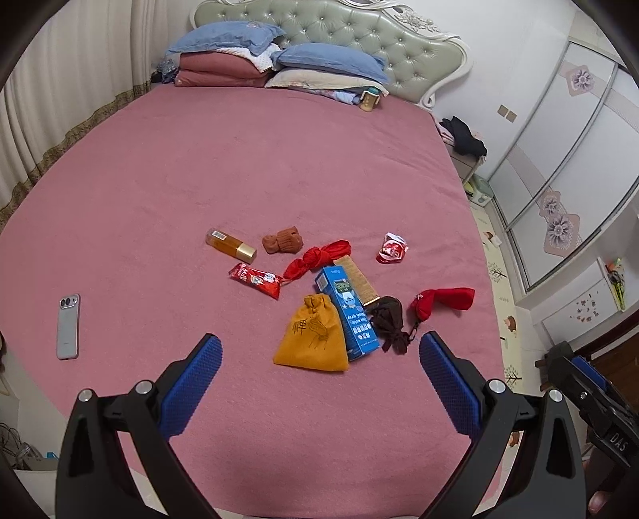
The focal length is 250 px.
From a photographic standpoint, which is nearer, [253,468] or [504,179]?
[253,468]

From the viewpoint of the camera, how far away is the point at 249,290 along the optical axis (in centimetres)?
46.4

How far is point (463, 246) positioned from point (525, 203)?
1400 mm

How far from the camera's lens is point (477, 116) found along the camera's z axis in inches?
55.82

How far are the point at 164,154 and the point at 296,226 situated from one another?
55.1 centimetres

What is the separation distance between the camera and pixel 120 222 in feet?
1.55

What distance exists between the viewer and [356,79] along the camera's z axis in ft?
3.47

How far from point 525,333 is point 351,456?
5.288 feet

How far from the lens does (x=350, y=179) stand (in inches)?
28.49

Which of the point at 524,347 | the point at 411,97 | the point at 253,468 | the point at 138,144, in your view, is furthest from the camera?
the point at 411,97

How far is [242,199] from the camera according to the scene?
0.59 m

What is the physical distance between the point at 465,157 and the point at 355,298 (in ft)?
5.42

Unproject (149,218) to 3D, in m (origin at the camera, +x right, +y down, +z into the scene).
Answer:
(-0.428, -0.121, 0.499)

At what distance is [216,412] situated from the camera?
329 millimetres

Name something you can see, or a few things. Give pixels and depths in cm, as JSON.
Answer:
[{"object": "pink bed", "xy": [200, 180], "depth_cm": 60.1}, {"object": "amber bottle", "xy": [231, 246], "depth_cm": 48.3}, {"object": "blue box", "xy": [348, 313], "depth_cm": 42.1}, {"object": "red pouch", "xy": [456, 297], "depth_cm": 48.6}, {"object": "red snack wrapper", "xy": [256, 280], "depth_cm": 45.9}, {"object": "orange drawstring pouch", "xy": [314, 339], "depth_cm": 40.2}]

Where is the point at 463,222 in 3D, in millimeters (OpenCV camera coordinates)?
(498, -155, 746)

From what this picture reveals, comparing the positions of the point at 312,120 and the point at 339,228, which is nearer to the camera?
the point at 339,228

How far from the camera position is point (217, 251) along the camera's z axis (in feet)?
1.62
